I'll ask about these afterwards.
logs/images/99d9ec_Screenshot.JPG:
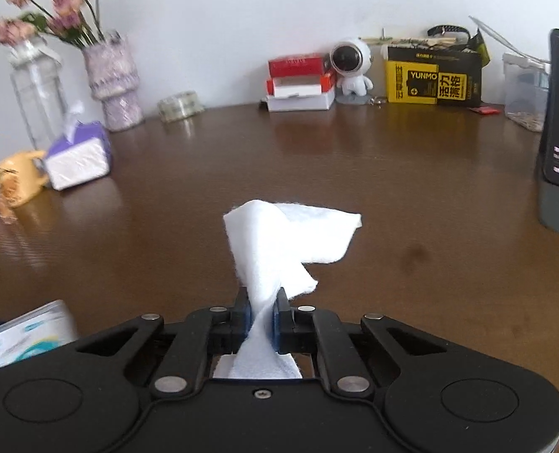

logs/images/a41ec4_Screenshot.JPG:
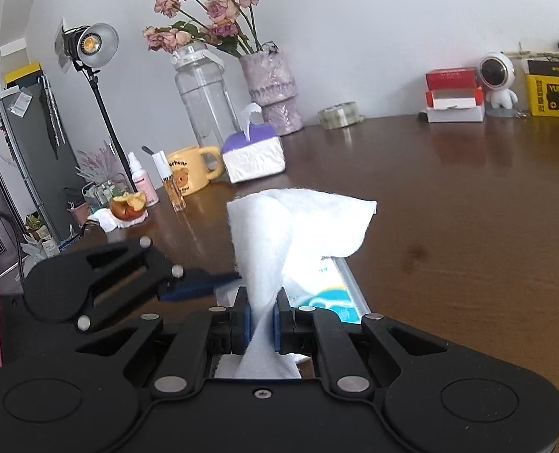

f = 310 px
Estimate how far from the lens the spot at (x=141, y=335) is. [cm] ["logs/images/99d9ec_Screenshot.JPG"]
about 7.1cm
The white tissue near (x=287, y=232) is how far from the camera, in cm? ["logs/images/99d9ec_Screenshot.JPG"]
about 14.3cm
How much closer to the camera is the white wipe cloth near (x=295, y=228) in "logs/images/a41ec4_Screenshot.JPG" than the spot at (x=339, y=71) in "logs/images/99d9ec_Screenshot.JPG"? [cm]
38.4cm
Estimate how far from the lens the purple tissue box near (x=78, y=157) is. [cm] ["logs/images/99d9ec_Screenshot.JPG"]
about 38.3cm
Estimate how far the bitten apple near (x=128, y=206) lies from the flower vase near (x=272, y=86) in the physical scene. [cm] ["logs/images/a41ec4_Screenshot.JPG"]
about 46.4cm
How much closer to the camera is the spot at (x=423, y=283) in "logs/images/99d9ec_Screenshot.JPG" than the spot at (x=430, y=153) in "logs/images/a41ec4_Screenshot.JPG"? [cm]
22.8cm
